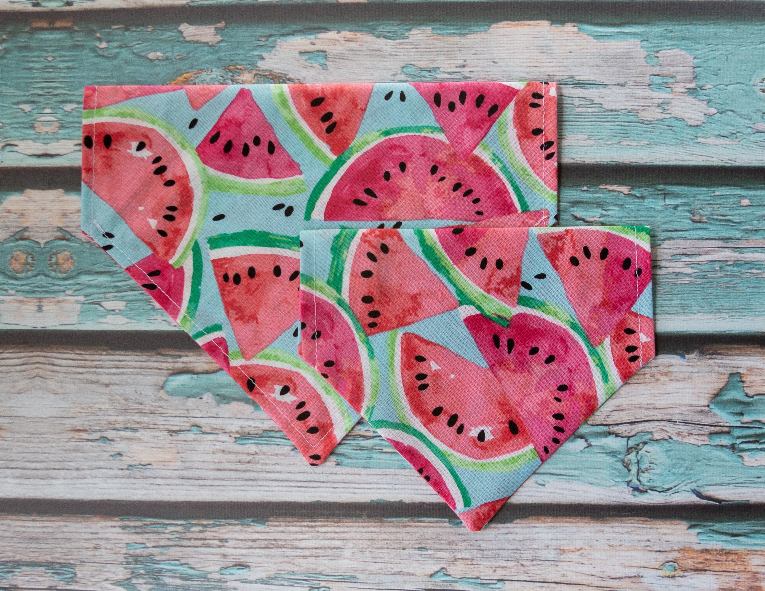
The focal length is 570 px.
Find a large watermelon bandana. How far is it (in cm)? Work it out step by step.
Pixel: (288, 181)
Edges: (105, 250), (556, 158)
Size in the image = √((556 − 105)² + (250 − 158)²) = 460 px
True size ≈ 27.2 cm
Distance = focal length × true size ÷ size in the image = 570 × 27.2 ÷ 460 = 33.7 cm
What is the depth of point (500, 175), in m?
0.34
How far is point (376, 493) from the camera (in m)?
0.33
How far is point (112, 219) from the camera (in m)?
0.34
